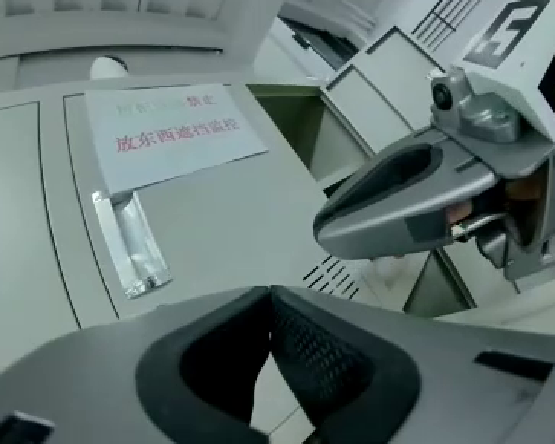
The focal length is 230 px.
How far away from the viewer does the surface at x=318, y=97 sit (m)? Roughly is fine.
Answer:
Somewhere near 0.56 m.
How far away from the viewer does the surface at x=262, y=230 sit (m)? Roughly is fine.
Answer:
Somewhere near 0.27 m.
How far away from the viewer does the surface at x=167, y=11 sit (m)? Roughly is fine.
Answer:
Somewhere near 0.90 m.
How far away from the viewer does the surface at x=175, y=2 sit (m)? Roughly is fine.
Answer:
Somewhere near 0.87 m.
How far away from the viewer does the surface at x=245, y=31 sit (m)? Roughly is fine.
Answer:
Somewhere near 1.09 m.
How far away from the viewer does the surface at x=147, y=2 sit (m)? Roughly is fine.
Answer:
Somewhere near 0.78 m.
